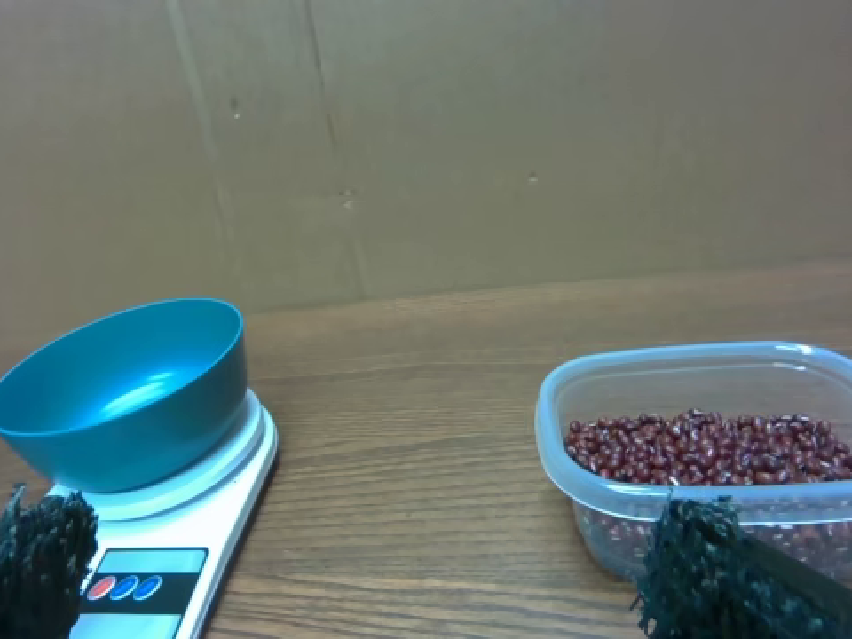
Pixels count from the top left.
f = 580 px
How far must the arm move sideways so the gripper is aligned with the bowl at 100,441? No need to be exact.
15cm left

How far must the arm move sideways so the gripper is aligned with the white scale at 174,522? No need to be exact.
12cm left

After a 40cm push forward along its pointing axis, is the end effector still shy of the white scale at 174,522? Return a boolean.
false

